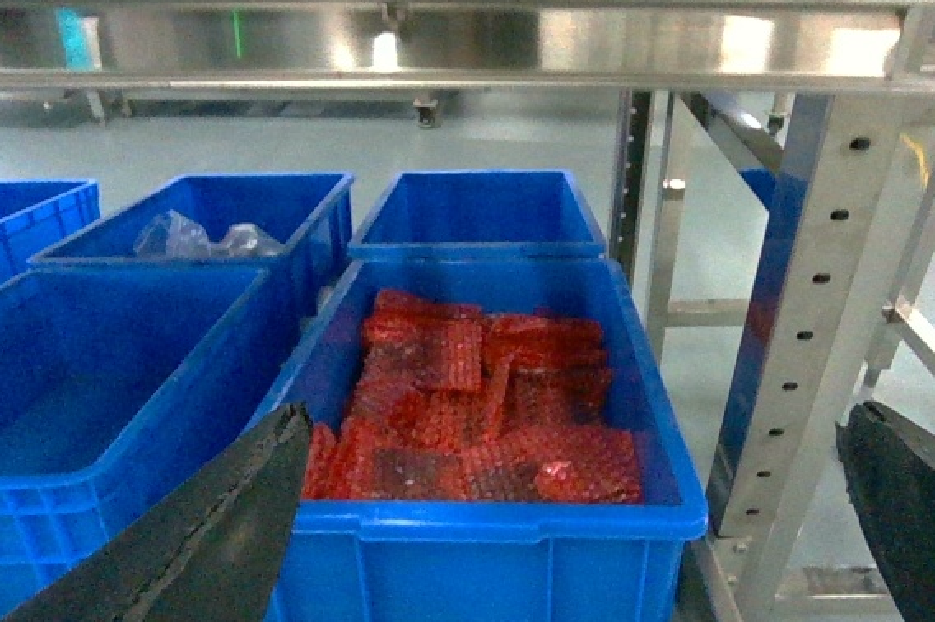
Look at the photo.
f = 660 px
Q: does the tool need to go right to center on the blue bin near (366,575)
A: nope
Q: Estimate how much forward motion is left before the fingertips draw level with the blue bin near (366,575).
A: 219 millimeters
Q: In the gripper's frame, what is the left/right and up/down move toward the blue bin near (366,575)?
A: 118 millimeters to the left, 352 millimeters down
